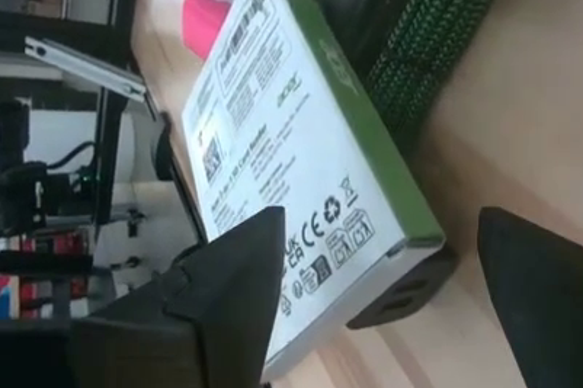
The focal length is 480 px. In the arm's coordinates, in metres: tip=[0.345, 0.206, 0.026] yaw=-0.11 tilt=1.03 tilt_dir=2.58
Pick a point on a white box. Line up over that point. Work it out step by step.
White box: at (290, 146)
Spot straight below the gripper: (385, 223)
Gap right in the image ≈ -0.036 m
Gap up in the image ≈ 0.018 m
Image right, in the arm's axes = (cos(yaw), sin(yaw)) = (cos(-0.11), sin(-0.11)) = (0.994, -0.110)
Image up, in the arm's axes = (-sin(yaw), cos(yaw)) = (0.110, 0.994)
Move = gap right × image right + gap up × image up = -0.036 × (0.994, -0.110) + 0.018 × (0.110, 0.994) = (-0.034, 0.022) m
Goal = tip + move = (0.345, 0.206) + (-0.034, 0.022) = (0.311, 0.228) m
Distance to move = √((-0.034)² + 0.022²) = 0.040 m
Lined up before the move (within 0.02 m)? 0.040 ≥ 0.02, so no
